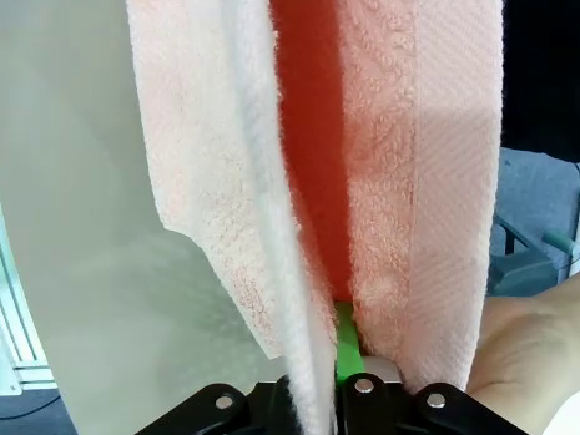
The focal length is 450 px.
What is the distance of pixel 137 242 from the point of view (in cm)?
48.0

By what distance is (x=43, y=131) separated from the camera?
1.389 feet

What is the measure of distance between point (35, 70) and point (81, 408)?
429 millimetres

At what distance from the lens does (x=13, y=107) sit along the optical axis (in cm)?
40.9

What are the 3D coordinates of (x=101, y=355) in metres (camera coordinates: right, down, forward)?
(-0.236, 0.172, 0.512)

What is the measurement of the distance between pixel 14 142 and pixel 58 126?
56mm

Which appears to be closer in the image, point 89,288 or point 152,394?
point 89,288

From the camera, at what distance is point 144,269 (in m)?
0.491

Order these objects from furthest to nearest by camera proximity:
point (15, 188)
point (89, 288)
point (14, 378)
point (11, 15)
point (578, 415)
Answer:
point (578, 415) → point (14, 378) → point (89, 288) → point (15, 188) → point (11, 15)

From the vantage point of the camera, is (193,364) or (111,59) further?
(193,364)

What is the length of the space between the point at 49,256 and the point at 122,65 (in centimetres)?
22.7

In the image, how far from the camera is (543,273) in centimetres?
121.4

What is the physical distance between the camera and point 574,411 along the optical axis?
77.4 centimetres

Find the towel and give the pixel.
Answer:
(409, 132)

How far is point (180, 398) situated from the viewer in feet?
1.810

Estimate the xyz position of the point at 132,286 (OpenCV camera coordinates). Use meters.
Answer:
(-0.181, 0.079, 0.495)

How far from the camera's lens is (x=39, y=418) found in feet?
5.024

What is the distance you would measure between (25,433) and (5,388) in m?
1.273
